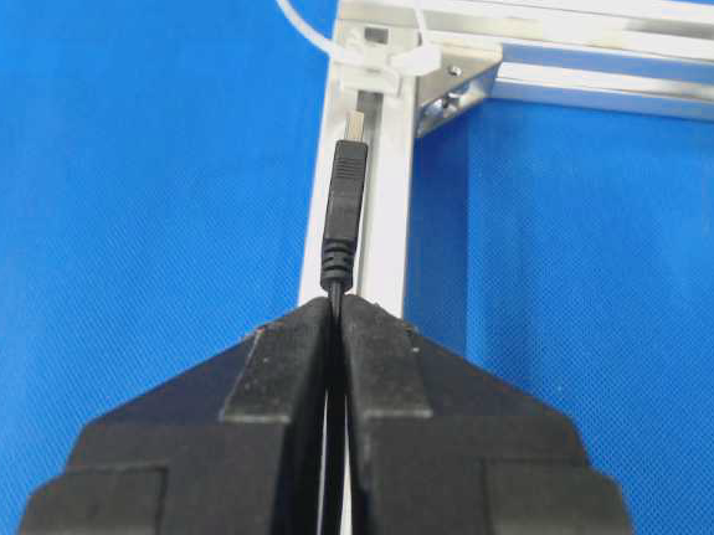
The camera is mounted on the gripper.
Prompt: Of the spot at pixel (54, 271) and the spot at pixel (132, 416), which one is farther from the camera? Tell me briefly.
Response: It would be the spot at pixel (54, 271).

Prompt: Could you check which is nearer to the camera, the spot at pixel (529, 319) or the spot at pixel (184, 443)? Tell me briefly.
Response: It looks like the spot at pixel (184, 443) is nearer.

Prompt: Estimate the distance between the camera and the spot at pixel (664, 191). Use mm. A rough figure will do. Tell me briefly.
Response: Depth: 266 mm.

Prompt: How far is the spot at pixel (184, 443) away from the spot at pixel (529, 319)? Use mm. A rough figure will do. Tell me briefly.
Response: The distance is about 175 mm.

